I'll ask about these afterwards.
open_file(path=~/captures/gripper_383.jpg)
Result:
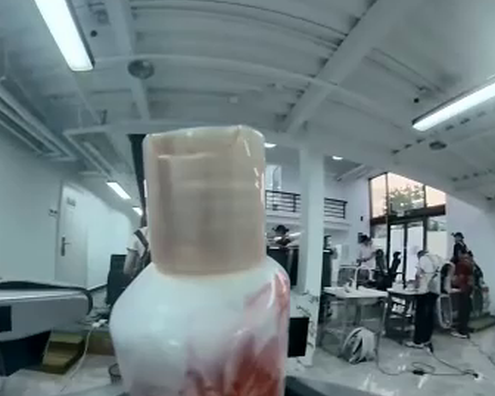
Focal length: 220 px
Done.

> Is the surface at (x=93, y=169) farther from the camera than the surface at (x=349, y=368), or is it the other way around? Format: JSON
{"estimate": "surface at (x=93, y=169)"}
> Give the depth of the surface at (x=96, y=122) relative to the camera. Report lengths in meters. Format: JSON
{"estimate_m": 2.41}
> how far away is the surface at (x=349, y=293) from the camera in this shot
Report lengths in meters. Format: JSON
{"estimate_m": 2.51}
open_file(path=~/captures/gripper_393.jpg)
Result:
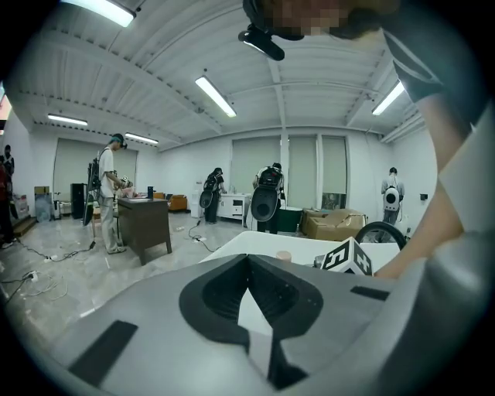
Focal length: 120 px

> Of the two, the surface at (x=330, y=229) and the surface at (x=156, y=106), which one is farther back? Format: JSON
{"estimate": "surface at (x=156, y=106)"}
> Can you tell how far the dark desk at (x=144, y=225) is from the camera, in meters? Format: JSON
{"estimate_m": 1.11}
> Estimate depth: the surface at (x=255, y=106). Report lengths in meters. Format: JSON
{"estimate_m": 2.40}
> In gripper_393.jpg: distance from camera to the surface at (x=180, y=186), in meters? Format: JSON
{"estimate_m": 4.56}
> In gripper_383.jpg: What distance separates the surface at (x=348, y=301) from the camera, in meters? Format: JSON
{"estimate_m": 2.42}
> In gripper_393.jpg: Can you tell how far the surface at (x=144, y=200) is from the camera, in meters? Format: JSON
{"estimate_m": 1.21}
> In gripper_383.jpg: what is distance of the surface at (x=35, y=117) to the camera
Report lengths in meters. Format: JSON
{"estimate_m": 1.81}
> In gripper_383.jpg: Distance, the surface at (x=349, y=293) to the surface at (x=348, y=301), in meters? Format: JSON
{"estimate_m": 0.12}
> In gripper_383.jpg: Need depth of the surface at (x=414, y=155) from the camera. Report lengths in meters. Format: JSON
{"estimate_m": 3.28}
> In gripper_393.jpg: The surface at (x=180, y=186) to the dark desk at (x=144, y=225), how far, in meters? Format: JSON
{"estimate_m": 3.88}
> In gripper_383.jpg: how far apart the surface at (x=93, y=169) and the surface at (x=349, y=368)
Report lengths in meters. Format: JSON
{"estimate_m": 4.95}
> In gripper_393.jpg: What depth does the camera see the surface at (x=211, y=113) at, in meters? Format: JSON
{"estimate_m": 2.71}
